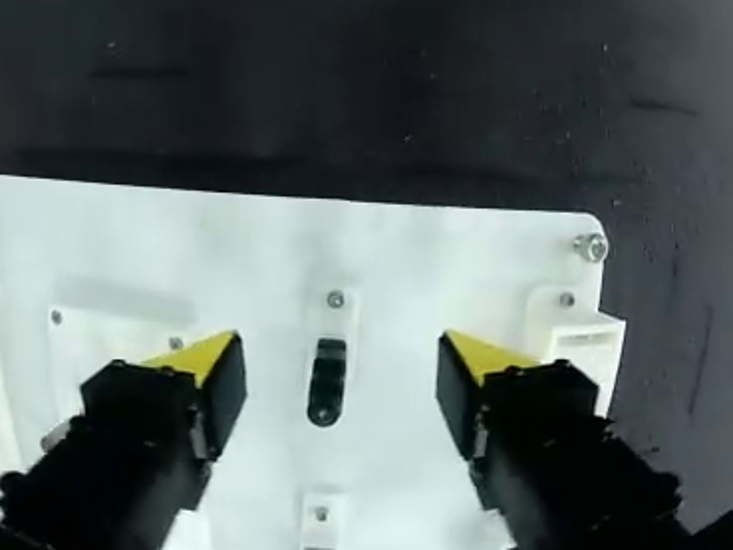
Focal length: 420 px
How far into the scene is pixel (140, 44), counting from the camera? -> 12.1 cm
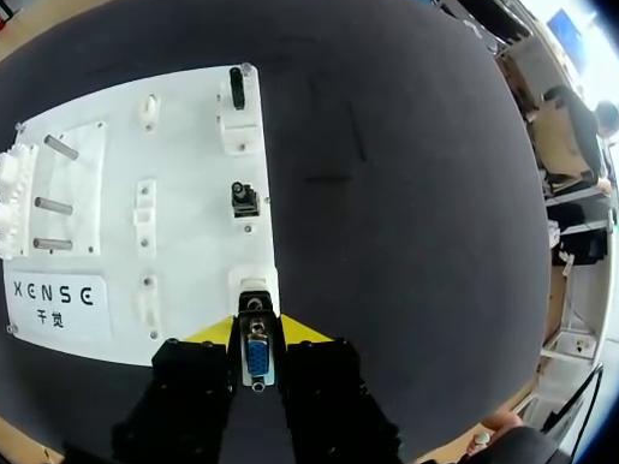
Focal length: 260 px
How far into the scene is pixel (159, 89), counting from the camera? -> 17.0 cm
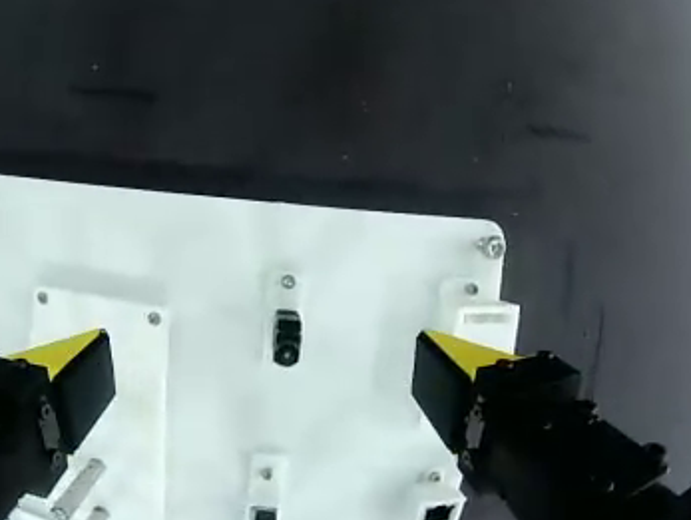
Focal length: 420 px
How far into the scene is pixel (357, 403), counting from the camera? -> 17.1 cm
